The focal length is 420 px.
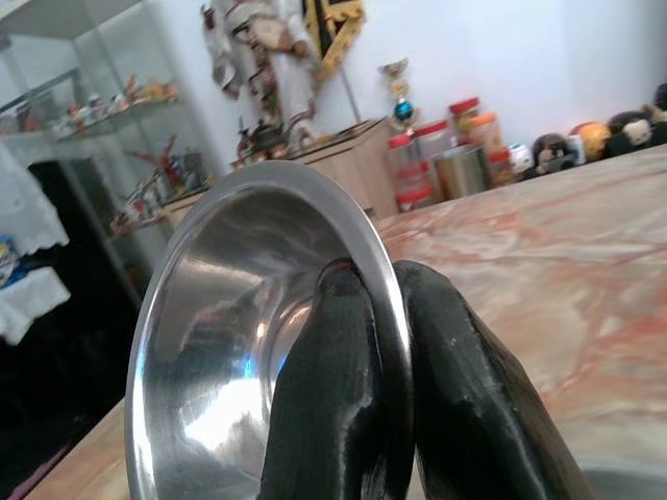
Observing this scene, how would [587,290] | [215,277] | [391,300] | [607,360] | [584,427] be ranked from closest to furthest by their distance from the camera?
[391,300] → [215,277] → [584,427] → [607,360] → [587,290]

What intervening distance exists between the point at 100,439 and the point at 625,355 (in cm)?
50.8

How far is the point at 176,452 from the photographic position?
0.147m

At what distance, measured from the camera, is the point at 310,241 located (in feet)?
0.449

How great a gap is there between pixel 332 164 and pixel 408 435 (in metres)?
0.974

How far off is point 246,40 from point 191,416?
1.302 meters

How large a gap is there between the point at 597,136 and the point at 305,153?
2.990ft

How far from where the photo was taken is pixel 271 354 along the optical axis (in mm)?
165

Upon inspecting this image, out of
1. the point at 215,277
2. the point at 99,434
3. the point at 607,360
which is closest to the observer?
the point at 215,277

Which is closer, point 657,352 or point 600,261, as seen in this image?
point 657,352

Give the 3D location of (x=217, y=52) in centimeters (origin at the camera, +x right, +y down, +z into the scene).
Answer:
(-34.8, -58.0, 126.8)

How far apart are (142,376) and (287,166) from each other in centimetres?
9.9

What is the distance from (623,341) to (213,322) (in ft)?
1.022

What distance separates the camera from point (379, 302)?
0.077m

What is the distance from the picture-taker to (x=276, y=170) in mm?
110

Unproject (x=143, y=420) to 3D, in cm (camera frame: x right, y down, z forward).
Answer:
(-6.7, 6.3, 14.8)

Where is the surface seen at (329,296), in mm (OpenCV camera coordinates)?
(0, 10, 77)

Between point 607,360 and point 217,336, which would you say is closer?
point 217,336

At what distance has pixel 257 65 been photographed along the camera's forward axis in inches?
49.91

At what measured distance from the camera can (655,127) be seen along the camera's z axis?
1209mm

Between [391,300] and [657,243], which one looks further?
[657,243]

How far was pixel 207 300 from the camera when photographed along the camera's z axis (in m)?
0.159

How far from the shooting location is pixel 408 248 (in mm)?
668
